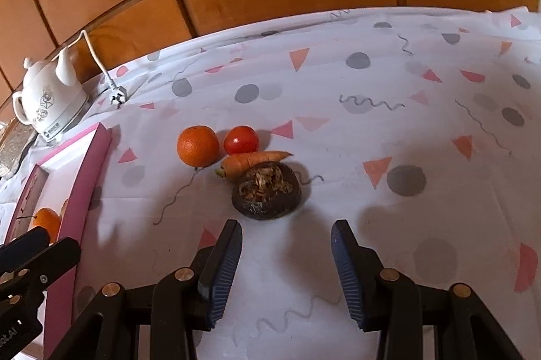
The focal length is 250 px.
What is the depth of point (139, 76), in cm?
42.1
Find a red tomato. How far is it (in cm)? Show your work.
Location: (242, 139)
Opposite edges: (224, 141), (258, 137)
Span in the image = √((258 − 224)² + (141 − 137)²) = 34 px
Physical span ≈ 2.9 cm
Distance = focal length × physical span / span in the image = 250 × 2.9 / 34 = 21.3 cm
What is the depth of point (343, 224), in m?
0.11
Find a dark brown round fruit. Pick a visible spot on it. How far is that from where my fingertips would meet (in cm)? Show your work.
Where the fingertips would meet: pixel (287, 227), depth ≈ 12.9 cm
Dark brown round fruit: pixel (267, 193), depth ≈ 16.3 cm
Forward = object depth − fingertip depth = 16.3 − 12.9 = 3.4 cm
Right of the fingertips ≈ -1.3 cm
Down from the fingertips ≈ -1.4 cm
Straight-line distance = √(forward² + right² + down²) = √(3.4² + (-1.3)² + (-1.4)²) = 3.9 cm
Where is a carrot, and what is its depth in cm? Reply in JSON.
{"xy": [235, 165], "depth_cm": 19.5}
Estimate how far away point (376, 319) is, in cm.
6.1
